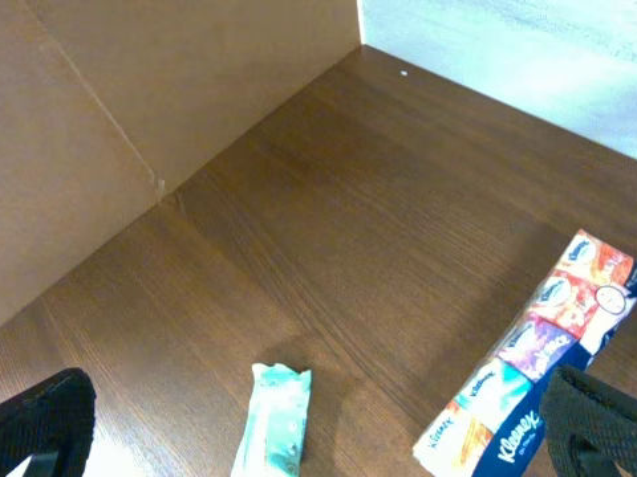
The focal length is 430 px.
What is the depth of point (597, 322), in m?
0.37
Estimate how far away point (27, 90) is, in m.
0.42
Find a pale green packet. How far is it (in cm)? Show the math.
Pixel: (268, 457)
Edge pixels: (247, 419), (303, 428)
Apparent size = sqrt((303 - 247)^2 + (428 - 419)^2) = 57 px
Real size ≈ 5.3 cm
Depth = focal length * real size / apparent size = 430 * 5.3 / 57 = 40.0 cm
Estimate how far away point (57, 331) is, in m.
0.52
